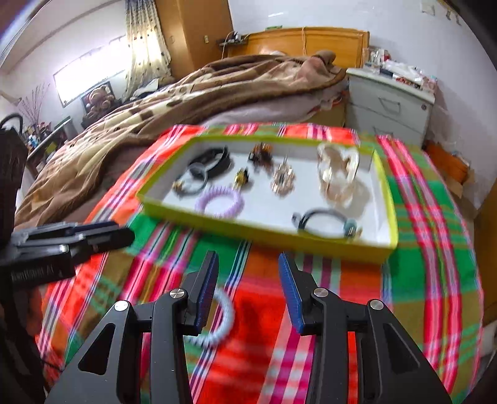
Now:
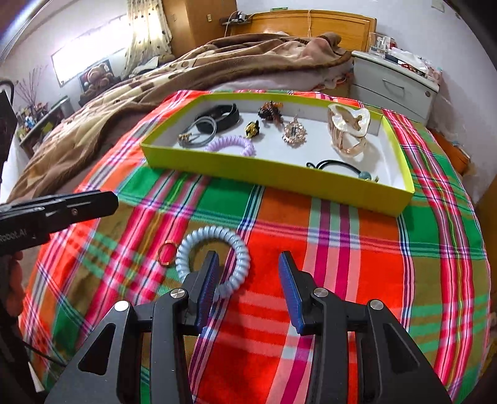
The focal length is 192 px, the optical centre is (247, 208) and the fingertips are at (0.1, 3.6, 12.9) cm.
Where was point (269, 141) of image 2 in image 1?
[258, 190]
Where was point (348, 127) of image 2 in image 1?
[335, 173]
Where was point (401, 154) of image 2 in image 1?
[389, 196]
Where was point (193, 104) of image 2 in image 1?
[187, 147]
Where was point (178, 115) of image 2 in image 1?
[172, 159]
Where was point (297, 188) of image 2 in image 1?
[281, 244]
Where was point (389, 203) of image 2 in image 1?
[372, 255]
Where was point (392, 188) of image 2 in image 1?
[373, 244]
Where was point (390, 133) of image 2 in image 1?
[380, 171]
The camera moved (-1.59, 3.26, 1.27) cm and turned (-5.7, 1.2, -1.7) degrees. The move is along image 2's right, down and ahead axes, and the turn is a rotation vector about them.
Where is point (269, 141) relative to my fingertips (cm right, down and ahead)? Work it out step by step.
In image 1: (258, 190)
Lens distortion: too large to triangulate
Estimated depth ≈ 20.7 cm
Right of the camera ≈ 2.5 cm
Down from the camera ≈ -7.7 cm
From the fingertips = (right, down, depth) − fingertips = (2.5, -7.7, 20.7) − (0.1, 3.6, 12.9) = (2.4, -11.3, 7.8) cm
Between the fingers? no
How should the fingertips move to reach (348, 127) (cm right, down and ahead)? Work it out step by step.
In image 1: (335, 173)
Lens distortion: too large to triangulate
Estimated depth ≈ 15.3 cm
Right of the camera ≈ 9.7 cm
Down from the camera ≈ -7.8 cm
From the fingertips = (right, down, depth) − fingertips = (9.7, -7.8, 15.3) − (0.1, 3.6, 12.9) = (9.6, -11.4, 2.4) cm
Between the fingers? no
